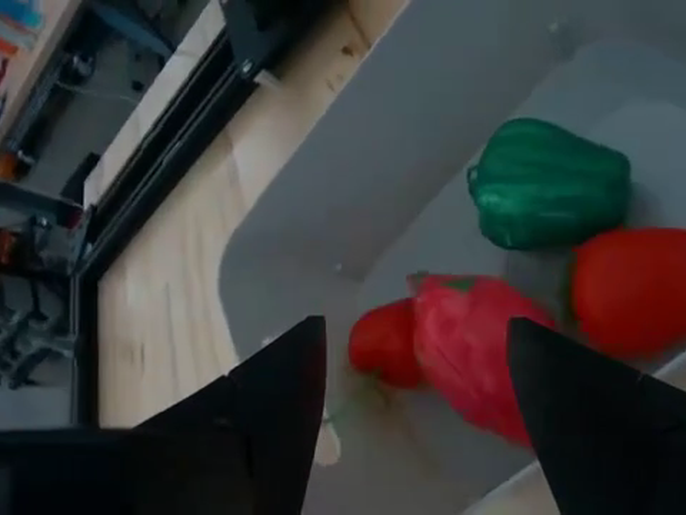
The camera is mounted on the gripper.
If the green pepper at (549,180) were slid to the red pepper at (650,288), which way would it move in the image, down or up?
Down
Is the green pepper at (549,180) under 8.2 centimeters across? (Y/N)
Y
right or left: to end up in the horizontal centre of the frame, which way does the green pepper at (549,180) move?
Left
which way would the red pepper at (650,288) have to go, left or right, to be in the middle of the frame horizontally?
Left
